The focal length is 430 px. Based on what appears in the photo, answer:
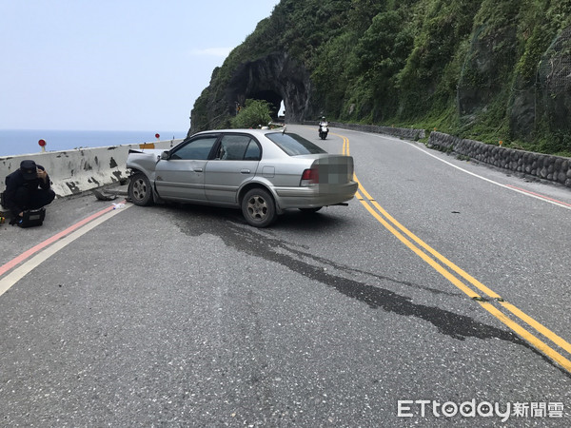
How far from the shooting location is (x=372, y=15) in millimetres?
54375

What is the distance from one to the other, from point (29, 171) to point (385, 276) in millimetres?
6084

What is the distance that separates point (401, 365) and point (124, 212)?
6.55 m

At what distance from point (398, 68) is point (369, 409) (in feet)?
140

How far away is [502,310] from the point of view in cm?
398

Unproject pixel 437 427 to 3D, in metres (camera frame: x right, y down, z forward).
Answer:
(0.90, 1.26, 2.53)

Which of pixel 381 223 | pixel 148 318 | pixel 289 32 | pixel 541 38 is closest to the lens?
pixel 148 318

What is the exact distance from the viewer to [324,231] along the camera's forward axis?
6.87 m

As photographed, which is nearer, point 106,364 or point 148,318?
point 106,364

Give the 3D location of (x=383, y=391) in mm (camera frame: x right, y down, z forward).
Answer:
(649, 1169, 2811)

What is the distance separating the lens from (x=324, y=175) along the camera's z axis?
6801 mm

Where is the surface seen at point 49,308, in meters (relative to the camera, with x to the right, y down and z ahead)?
(-2.22, 0.89, 4.02)

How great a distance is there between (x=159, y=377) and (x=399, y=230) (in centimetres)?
479

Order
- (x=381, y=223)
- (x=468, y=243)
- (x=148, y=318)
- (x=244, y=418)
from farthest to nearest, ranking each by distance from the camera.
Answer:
1. (x=381, y=223)
2. (x=468, y=243)
3. (x=148, y=318)
4. (x=244, y=418)

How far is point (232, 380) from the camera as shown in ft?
9.55

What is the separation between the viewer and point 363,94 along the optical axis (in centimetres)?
4994

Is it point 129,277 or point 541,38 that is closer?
point 129,277

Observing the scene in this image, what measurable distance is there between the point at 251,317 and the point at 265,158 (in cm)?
368

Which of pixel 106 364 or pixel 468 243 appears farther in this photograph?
pixel 468 243

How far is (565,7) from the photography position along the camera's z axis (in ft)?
51.5

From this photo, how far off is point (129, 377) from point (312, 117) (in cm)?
6591

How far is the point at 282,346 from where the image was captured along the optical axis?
3.34 m

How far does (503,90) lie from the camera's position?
2050 centimetres
